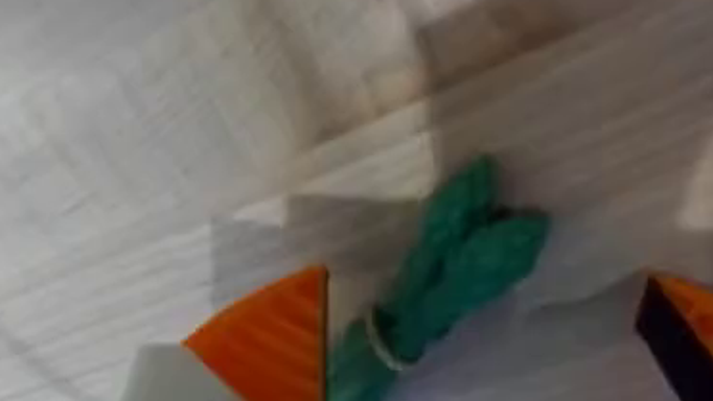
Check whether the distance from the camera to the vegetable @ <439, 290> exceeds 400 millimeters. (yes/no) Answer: No
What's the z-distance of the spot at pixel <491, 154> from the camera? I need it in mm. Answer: 193 millimeters
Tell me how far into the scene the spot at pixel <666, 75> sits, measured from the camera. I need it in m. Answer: 0.182 meters
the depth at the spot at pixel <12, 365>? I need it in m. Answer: 0.234 meters
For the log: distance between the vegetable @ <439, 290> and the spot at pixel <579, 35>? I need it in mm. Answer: 73 millimeters
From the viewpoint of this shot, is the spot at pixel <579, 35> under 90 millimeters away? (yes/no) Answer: No
